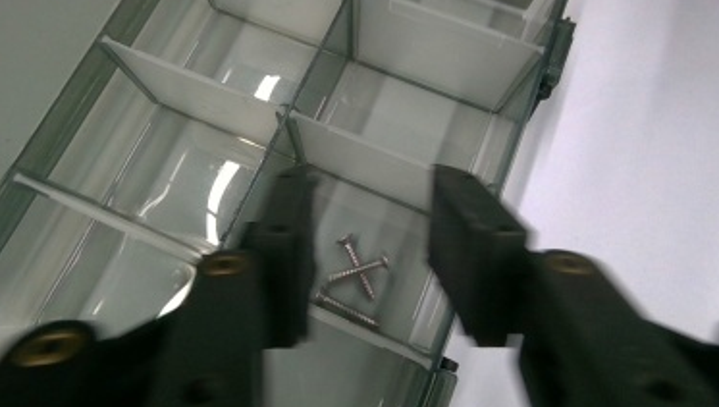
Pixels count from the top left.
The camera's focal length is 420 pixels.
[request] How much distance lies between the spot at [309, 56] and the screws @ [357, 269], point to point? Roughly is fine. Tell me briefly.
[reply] I'd say 9cm.
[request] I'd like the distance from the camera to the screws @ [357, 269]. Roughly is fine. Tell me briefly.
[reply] It's about 15cm away.
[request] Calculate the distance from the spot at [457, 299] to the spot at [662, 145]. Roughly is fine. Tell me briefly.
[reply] Straight line: 14cm.
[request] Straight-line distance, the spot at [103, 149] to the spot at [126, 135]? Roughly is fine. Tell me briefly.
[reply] Straight line: 1cm.
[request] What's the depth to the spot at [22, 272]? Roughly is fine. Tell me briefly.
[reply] Approximately 15cm.
